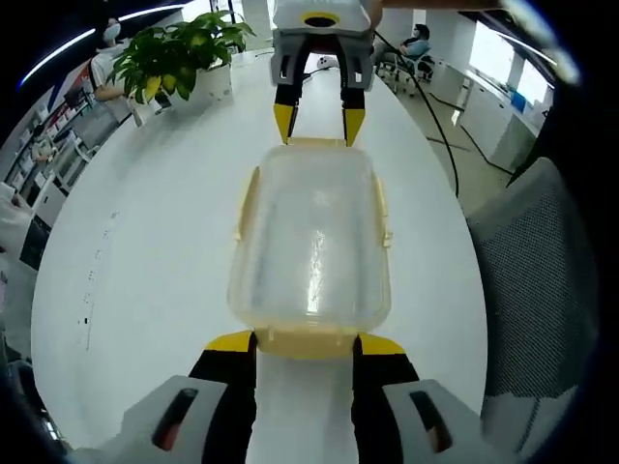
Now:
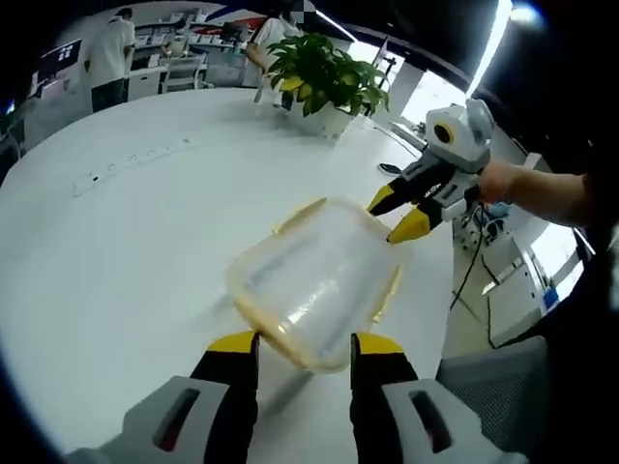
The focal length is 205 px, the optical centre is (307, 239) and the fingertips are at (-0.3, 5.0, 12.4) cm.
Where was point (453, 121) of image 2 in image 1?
[325, 5]
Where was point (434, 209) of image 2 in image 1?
[359, 97]
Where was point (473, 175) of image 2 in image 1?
[368, 39]
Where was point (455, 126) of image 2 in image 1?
[331, 8]
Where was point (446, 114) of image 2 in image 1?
[311, 2]
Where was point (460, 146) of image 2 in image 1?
[351, 21]
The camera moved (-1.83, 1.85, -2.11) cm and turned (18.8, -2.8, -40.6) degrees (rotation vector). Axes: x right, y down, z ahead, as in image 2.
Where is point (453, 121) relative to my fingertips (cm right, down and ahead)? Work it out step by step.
Match in image 1: (325, 5)
Lens distortion: too large to triangulate
Estimated depth ~ 14.6 cm
Right of the camera ~ 15.1 cm
Down from the camera ~ -12.3 cm
From the fingertips = (right, down, depth) - fingertips = (15.1, -12.3, 14.6) - (-0.3, 5.0, 12.4) = (15.4, -17.3, 2.2) cm
If I closed now, would that point be between the fingertips? no
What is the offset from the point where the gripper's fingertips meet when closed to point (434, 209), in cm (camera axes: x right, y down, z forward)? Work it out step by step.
Match in image 1: (359, 97)
Lens distortion: too large to triangulate
Estimated depth ~ 18.0 cm
Right of the camera ~ 13.0 cm
Down from the camera ~ -3.1 cm
From the fingertips = (right, down, depth) - fingertips = (13.0, -3.1, 18.0) - (-0.3, 5.0, 12.4) = (13.3, -8.1, 5.6) cm
If I closed now, would that point be between the fingertips? no
